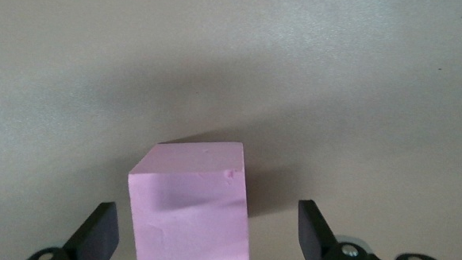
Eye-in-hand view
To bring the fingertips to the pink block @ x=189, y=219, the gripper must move 1.1 cm left, 1.0 cm down and 0.3 cm forward.
